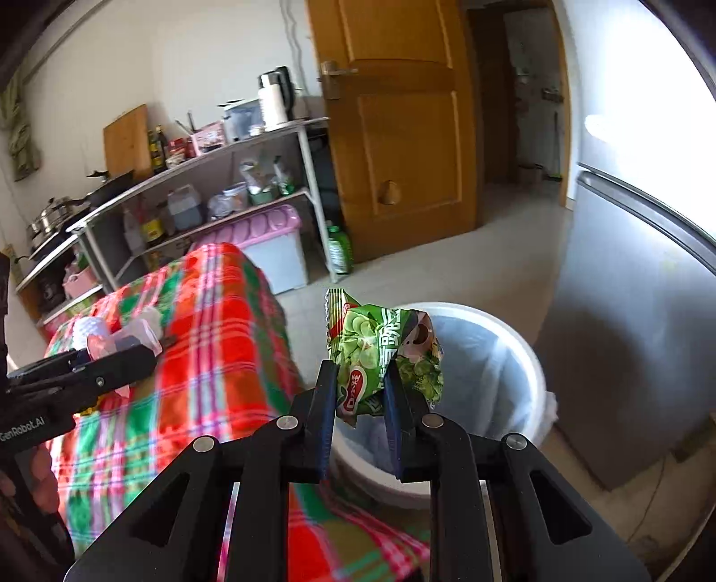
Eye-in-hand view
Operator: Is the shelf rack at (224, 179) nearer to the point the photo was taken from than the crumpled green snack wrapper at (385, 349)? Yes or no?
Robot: No
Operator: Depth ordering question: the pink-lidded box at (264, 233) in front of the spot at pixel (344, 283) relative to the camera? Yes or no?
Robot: Yes
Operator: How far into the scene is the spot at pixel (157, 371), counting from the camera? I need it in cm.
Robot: 26.0 cm from the camera.
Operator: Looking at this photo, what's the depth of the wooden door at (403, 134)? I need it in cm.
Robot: Close to 107.5 cm.
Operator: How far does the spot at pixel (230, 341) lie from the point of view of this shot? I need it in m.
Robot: Around 0.290 m.
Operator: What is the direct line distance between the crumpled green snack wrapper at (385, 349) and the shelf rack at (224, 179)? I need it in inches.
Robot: The distance is about 57.8 in.
